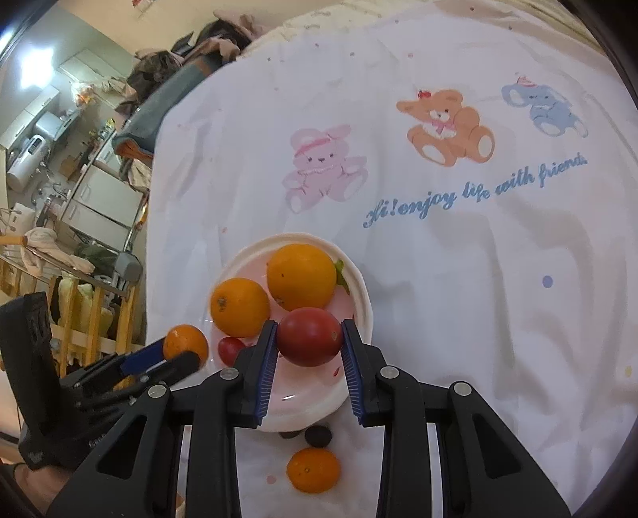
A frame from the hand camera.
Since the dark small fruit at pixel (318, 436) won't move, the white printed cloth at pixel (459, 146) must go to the left in the image to meet it.
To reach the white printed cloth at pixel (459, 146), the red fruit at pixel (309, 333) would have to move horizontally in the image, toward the right.
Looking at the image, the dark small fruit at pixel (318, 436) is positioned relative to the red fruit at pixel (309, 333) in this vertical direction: down.
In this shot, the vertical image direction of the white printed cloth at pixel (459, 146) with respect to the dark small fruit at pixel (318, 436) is up.
